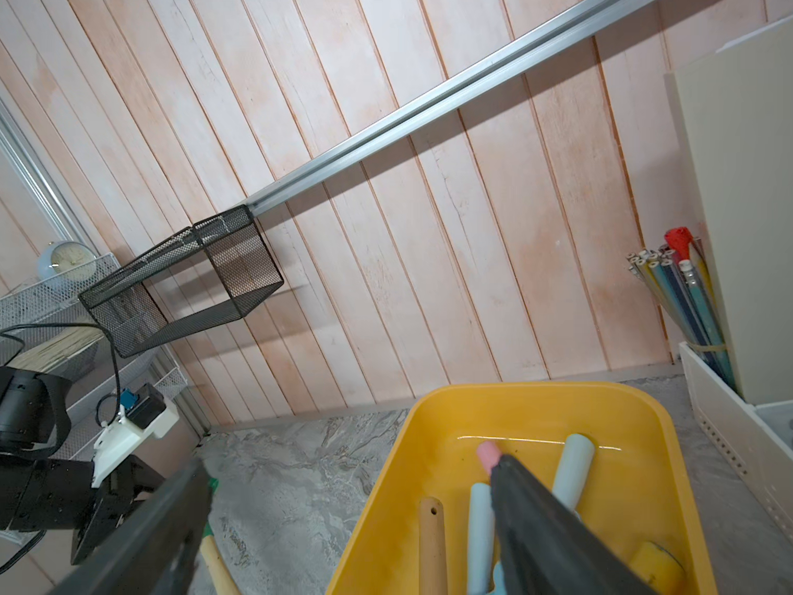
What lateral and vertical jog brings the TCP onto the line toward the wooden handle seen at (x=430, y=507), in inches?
2.8 inches right; 9.4 inches down.
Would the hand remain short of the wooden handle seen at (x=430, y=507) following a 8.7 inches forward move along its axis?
No.
